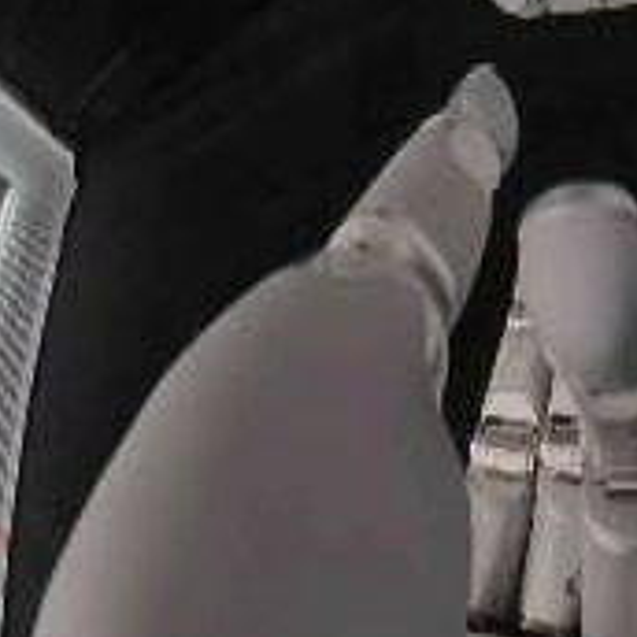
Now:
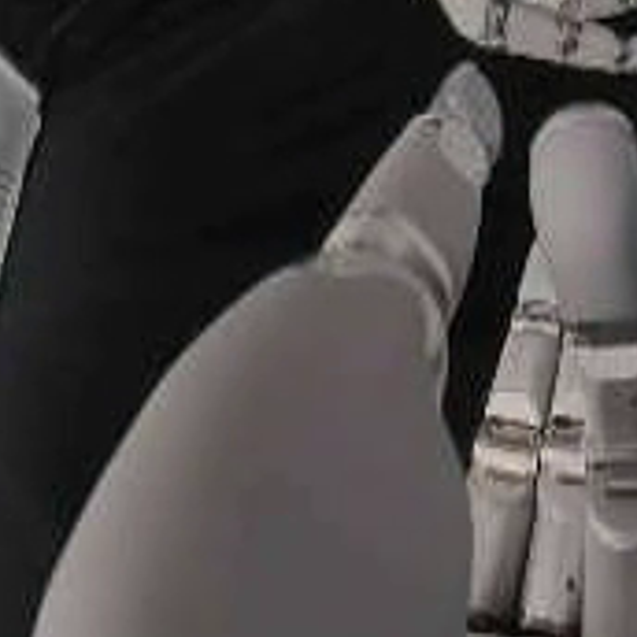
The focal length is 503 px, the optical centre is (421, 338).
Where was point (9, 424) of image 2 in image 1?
[53, 486]
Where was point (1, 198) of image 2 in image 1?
[40, 261]
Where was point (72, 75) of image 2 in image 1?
[104, 139]
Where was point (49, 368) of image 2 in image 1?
[94, 431]
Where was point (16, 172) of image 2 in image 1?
[54, 235]
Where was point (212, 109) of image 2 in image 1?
[250, 168]
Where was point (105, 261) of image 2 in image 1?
[147, 323]
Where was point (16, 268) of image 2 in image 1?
[56, 331]
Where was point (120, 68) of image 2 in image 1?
[153, 130]
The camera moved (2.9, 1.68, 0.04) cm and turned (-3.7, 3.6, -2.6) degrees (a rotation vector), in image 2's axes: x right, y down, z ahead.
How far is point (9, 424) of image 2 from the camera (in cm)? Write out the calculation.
Same point in image 1: (53, 486)
Lens distortion: too large to triangulate
Depth ≈ 100.5 cm
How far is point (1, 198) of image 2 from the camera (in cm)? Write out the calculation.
Same point in image 1: (40, 261)
Lens distortion: too large to triangulate
Depth ≈ 120.8 cm
